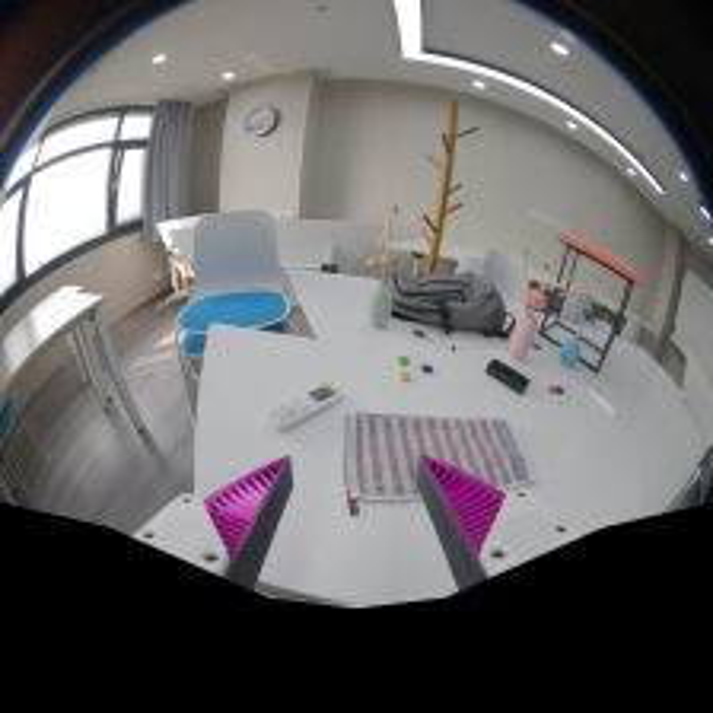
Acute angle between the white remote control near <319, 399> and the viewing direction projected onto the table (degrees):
36
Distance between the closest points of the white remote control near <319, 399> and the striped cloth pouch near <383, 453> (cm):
4.2
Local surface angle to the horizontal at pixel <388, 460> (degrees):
2
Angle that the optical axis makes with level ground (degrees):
33
